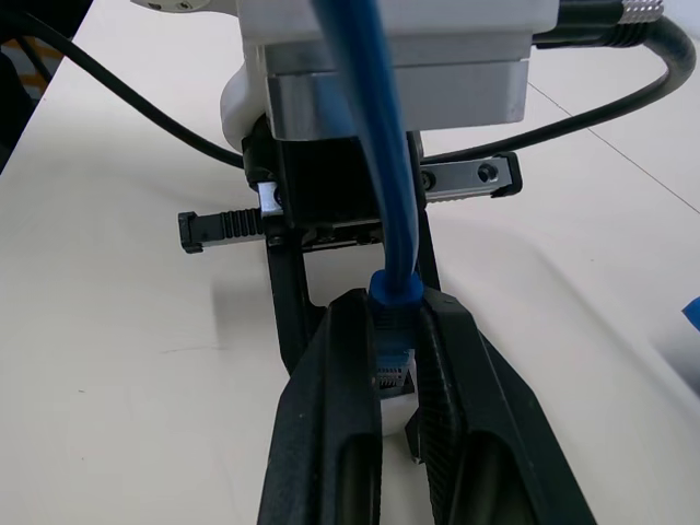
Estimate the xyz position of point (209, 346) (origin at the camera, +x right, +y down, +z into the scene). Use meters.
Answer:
(-0.050, 0.031, 0.159)

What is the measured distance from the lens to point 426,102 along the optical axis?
0.247ft

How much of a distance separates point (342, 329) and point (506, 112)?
49mm

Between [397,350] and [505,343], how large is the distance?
3.54 inches

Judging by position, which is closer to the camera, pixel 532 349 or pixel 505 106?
pixel 505 106

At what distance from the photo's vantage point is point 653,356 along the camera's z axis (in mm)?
169

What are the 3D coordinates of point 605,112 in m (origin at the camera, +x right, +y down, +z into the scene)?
(0.087, -0.050, 0.143)

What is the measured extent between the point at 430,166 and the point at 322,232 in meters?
0.039

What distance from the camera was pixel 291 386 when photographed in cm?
6.8

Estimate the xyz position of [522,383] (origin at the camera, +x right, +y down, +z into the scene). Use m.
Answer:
(0.028, 0.019, 0.067)

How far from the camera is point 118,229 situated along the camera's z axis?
193 mm

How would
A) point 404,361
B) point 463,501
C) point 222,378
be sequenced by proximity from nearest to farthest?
point 463,501, point 404,361, point 222,378

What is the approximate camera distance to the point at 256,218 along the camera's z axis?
0.453 ft

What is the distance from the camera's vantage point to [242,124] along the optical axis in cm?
11.9

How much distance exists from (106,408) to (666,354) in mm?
209

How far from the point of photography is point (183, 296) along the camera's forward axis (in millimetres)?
172

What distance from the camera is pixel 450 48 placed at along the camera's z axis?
71 millimetres

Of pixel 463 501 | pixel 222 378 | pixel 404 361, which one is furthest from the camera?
pixel 222 378

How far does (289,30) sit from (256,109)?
0.164 feet

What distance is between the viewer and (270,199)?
119 millimetres

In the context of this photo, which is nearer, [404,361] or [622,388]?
[404,361]

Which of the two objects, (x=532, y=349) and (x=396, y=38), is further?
(x=532, y=349)
